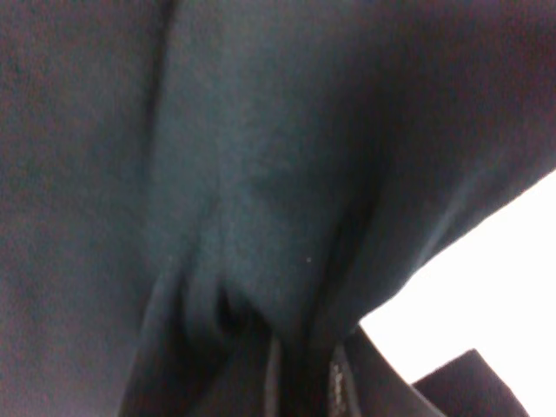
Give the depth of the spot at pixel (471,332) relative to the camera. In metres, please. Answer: 0.271 metres
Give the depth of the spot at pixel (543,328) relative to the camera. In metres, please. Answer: 0.290 metres
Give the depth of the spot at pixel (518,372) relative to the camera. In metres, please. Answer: 0.298 metres
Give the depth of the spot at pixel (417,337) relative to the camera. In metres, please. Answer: 0.259 metres
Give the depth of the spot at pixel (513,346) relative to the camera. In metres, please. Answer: 0.287 metres
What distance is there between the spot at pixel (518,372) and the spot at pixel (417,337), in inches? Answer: 3.2 inches
